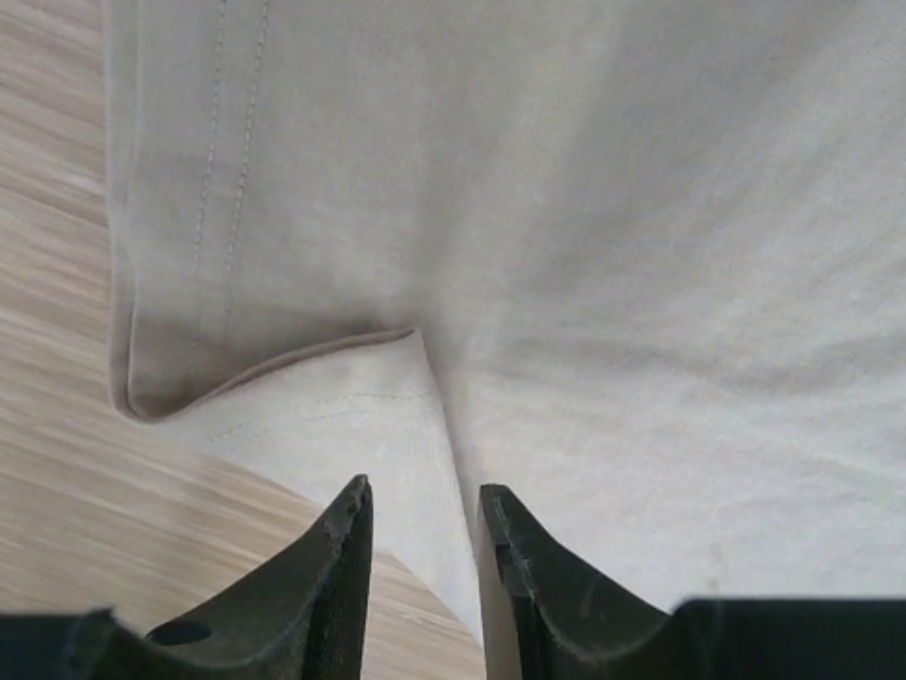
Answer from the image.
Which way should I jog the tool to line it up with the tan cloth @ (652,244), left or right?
right
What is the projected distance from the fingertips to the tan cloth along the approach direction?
3.6 centimeters
